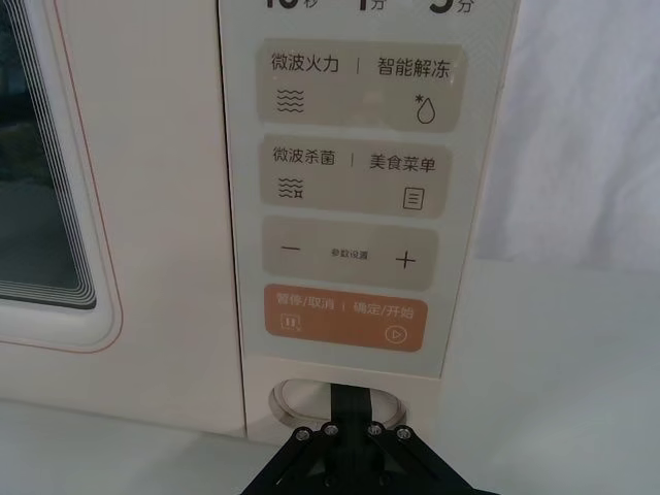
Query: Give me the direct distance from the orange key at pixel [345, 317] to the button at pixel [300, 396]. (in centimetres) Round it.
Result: ~5 cm
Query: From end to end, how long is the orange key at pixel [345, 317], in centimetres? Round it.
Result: ~6 cm
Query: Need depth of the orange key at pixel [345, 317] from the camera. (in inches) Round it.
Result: ~6 in
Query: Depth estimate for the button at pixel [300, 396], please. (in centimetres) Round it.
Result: ~17 cm
